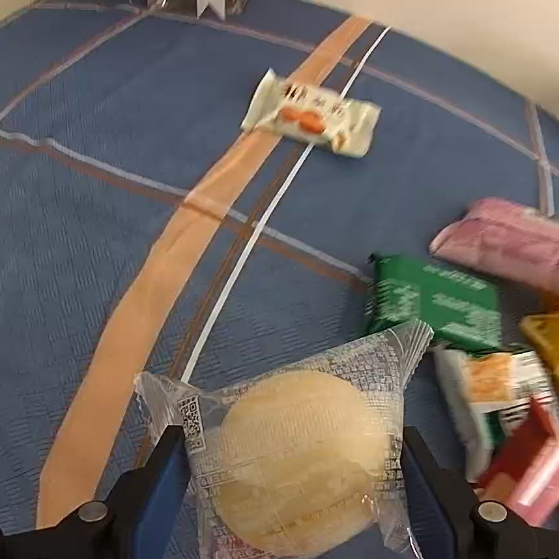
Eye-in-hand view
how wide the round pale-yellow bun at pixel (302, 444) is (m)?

0.044

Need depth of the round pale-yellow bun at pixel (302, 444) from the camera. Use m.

0.100

